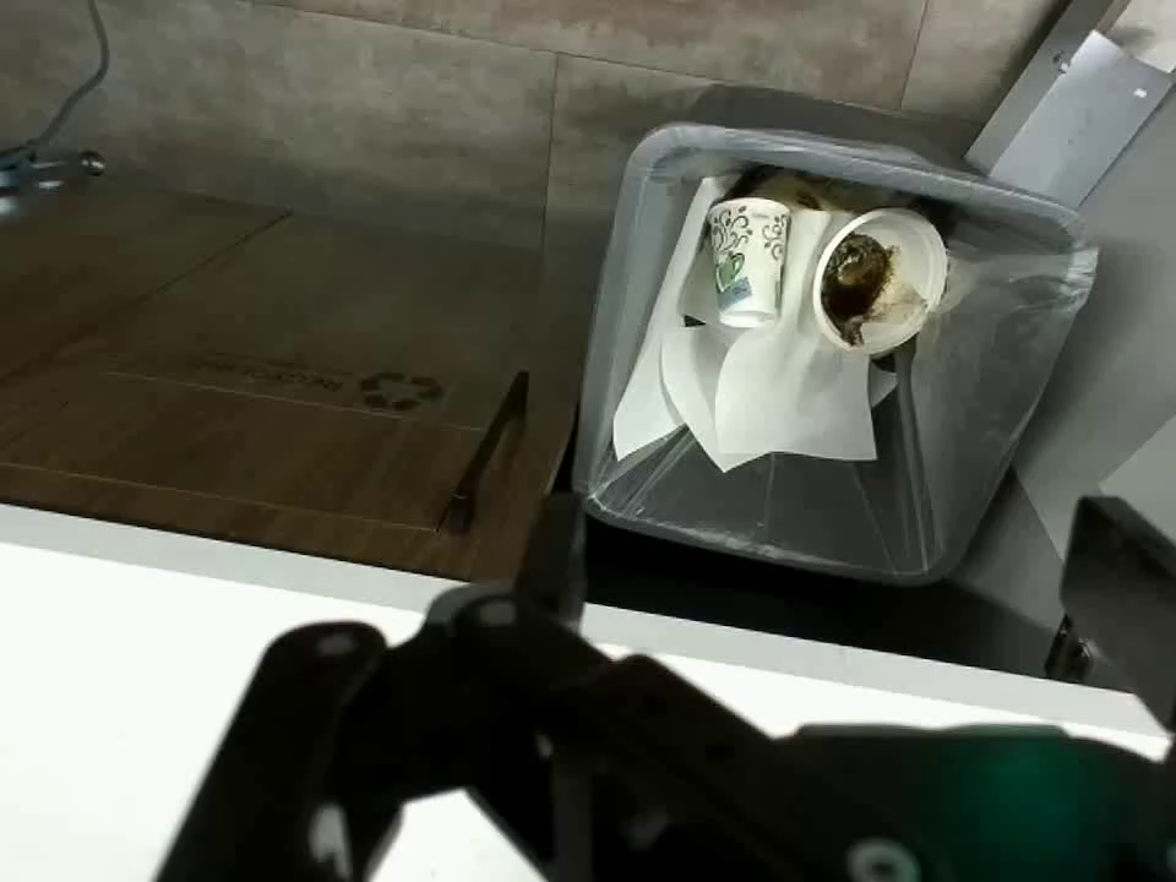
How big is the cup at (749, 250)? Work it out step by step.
Physical span ≈ 12.3 cm
Edge pixels: (749, 197), (749, 327)
Apparent span = 327 - 197 = 130 px
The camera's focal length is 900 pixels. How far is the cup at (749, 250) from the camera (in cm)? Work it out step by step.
Distance = focal length × physical span / apparent span = 900 × 12.3 / 130 = 85.2 cm
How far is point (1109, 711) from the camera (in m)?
0.571
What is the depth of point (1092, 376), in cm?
80.7
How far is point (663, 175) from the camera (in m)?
0.734
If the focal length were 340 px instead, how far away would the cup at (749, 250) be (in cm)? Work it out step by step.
Distance = focal length × physical span / apparent span = 340 × 12.3 / 130 = 32.2 cm
